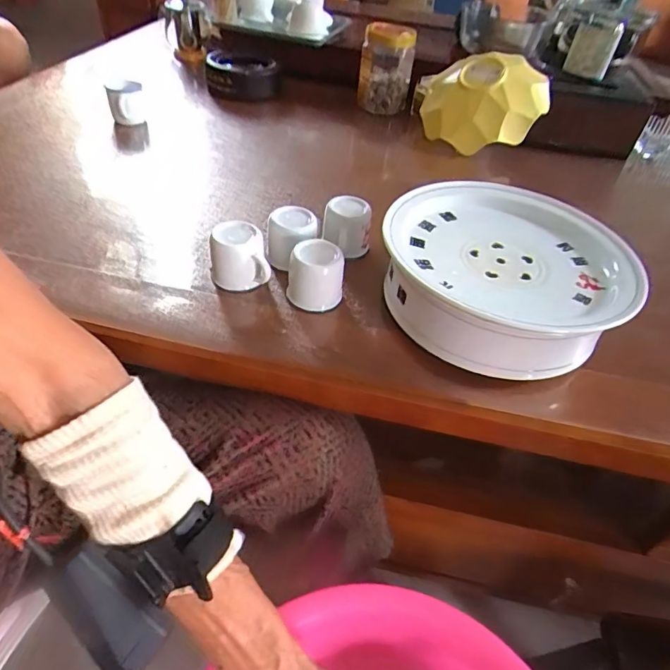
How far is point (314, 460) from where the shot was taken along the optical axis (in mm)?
398

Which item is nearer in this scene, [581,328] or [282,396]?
[581,328]

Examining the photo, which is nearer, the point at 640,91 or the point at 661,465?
the point at 661,465

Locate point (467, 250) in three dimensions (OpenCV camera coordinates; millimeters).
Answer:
(126, -80, 447)

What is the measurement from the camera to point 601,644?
1.751 ft

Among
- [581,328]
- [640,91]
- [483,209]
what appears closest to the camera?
[581,328]

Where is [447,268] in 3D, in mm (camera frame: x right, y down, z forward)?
(101, -60, 421)

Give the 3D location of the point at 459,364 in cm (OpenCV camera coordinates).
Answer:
(10.7, 2.6, 40.6)

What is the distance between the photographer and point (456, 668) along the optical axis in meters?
0.391

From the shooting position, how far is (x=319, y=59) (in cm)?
90.7

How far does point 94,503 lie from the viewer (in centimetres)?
26.5

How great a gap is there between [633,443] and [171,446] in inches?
13.90

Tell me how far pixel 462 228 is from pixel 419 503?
0.312 meters

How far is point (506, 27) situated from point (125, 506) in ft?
3.613

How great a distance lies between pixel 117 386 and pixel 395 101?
784 millimetres

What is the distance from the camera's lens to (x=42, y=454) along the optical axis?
256mm

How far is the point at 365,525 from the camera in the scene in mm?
529

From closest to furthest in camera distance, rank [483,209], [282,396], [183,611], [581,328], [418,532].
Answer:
[183,611] → [581,328] → [282,396] → [483,209] → [418,532]

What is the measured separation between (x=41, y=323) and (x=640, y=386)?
18.71 inches

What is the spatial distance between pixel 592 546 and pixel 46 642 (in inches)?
28.90

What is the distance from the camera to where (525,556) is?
1.867 feet

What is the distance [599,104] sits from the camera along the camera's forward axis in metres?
0.766
